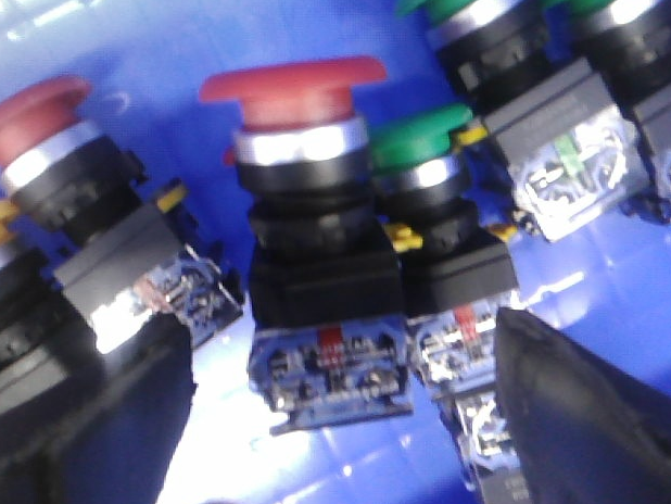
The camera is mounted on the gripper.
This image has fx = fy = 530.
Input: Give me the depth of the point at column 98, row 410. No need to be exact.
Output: ~8 centimeters
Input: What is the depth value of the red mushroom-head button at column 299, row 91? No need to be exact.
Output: ~10 centimeters
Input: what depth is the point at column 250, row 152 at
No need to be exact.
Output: ~10 centimeters
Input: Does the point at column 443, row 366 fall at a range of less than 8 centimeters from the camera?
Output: no
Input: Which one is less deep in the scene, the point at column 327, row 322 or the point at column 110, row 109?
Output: the point at column 327, row 322
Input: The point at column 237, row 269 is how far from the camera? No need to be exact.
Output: ~16 centimeters
